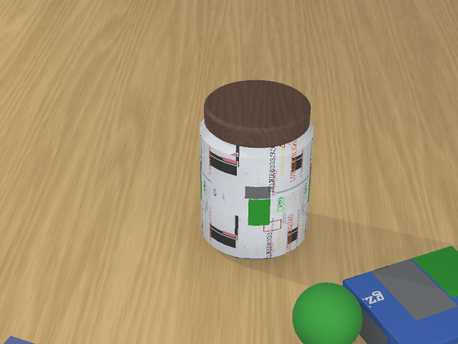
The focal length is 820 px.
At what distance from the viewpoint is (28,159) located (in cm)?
69.5

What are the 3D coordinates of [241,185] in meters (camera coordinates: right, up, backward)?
(0.008, -0.009, -0.544)

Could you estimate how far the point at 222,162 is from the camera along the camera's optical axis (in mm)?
541

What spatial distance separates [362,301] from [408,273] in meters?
0.042

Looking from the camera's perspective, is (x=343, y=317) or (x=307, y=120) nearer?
(x=343, y=317)

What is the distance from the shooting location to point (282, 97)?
55.9cm

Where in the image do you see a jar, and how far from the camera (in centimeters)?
(255,168), 53.5 centimeters

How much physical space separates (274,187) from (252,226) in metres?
0.034

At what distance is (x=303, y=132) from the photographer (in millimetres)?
542

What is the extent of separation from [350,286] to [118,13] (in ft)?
1.826

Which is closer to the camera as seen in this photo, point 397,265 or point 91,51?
point 397,265

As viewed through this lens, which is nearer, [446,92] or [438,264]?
[438,264]

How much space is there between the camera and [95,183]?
0.665m

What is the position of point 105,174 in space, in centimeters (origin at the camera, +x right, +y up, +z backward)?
(-10.2, -0.2, -67.7)

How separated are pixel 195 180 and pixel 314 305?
0.690 feet

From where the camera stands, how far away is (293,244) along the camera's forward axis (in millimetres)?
583

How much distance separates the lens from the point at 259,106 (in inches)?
21.58

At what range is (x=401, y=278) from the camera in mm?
525
